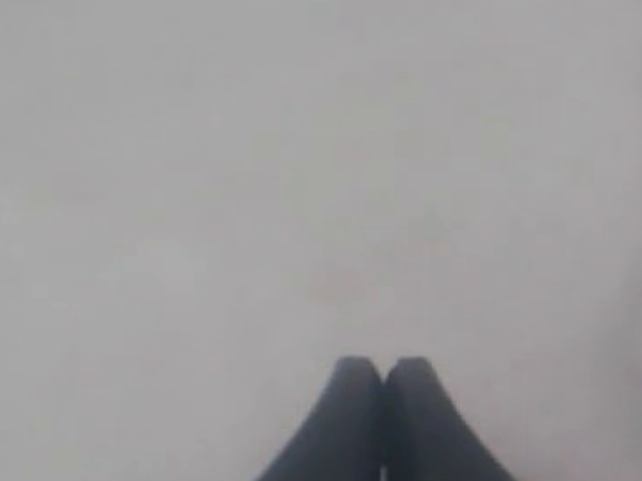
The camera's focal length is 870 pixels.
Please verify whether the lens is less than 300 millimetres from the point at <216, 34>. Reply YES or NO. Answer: NO
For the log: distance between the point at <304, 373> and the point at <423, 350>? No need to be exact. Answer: 44 millimetres
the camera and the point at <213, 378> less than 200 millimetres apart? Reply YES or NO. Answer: NO
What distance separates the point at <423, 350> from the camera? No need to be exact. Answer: 308 millimetres
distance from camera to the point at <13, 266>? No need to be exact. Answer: 364 millimetres
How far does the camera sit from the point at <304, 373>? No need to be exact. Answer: 318 millimetres
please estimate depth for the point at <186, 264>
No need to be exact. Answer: 344 millimetres
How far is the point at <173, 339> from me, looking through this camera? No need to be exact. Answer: 336 millimetres
